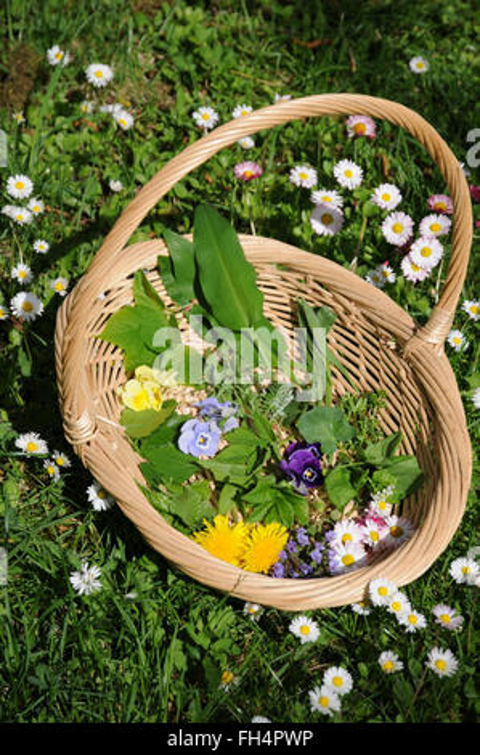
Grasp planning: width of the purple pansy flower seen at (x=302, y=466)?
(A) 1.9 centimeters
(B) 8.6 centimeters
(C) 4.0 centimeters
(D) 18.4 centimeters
(C) 4.0 centimeters

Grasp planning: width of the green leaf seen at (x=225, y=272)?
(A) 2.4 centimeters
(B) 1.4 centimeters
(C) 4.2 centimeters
(C) 4.2 centimeters

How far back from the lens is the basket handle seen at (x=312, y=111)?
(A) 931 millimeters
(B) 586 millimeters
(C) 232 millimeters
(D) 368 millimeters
(A) 931 millimeters

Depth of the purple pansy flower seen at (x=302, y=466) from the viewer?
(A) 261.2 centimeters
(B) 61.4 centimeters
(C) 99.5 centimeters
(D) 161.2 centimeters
(C) 99.5 centimeters

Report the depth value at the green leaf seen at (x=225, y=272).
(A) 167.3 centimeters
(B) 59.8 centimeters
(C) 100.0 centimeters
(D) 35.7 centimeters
(C) 100.0 centimeters

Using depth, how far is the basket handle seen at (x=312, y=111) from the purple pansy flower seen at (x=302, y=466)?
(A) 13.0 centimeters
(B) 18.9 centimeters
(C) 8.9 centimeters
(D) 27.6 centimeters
(D) 27.6 centimeters

